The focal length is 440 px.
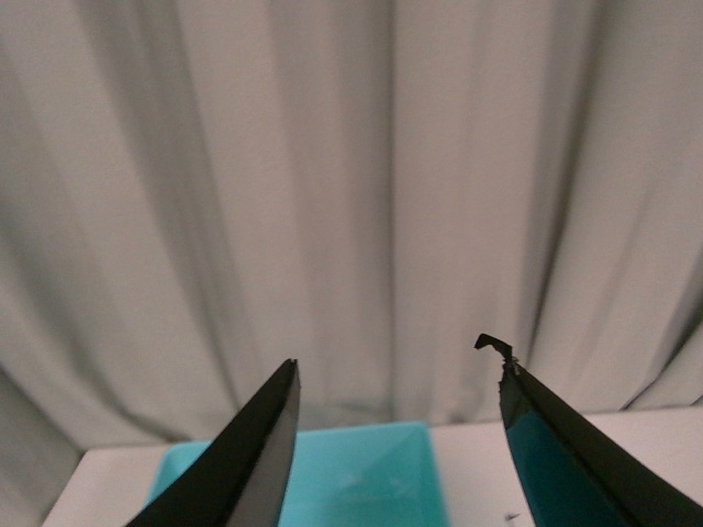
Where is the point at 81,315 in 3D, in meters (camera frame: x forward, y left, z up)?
(0.374, 0.232, -0.039)

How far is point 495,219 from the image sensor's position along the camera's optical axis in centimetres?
32.9

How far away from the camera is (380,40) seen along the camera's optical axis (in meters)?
0.272

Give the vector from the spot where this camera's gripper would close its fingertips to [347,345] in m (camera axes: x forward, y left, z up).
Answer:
(0.299, 0.012, -0.048)

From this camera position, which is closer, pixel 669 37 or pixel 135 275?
pixel 669 37

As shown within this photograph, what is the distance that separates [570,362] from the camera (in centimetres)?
42.5

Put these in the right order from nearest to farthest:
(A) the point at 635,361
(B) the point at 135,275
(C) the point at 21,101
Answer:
1. (C) the point at 21,101
2. (B) the point at 135,275
3. (A) the point at 635,361

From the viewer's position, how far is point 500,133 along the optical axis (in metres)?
0.298

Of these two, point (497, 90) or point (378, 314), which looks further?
point (378, 314)

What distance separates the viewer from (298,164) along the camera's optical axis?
0.306 m

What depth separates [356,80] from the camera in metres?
0.284

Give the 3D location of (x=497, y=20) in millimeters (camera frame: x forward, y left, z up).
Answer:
(262, -88, 151)

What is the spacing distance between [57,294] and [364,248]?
0.839 feet

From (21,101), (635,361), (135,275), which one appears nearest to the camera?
(21,101)

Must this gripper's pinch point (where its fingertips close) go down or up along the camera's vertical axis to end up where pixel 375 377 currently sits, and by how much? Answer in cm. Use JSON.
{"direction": "down", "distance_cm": 8.4}

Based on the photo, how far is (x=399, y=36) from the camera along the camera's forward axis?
271mm

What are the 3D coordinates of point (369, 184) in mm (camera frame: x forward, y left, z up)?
(316, -13, 61)

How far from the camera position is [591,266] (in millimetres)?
347

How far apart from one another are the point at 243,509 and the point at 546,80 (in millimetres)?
319

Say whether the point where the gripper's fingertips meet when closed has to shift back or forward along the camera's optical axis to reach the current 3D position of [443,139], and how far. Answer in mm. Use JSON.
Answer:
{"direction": "forward", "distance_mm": 195}

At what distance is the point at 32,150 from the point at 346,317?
0.255m

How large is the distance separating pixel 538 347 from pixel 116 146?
39.2 cm

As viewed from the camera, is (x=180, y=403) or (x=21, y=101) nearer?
(x=21, y=101)

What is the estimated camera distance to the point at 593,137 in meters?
0.308

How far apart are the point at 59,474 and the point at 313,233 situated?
0.409m

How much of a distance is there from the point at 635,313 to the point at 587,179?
14.8 centimetres

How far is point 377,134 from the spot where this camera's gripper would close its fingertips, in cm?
23.0
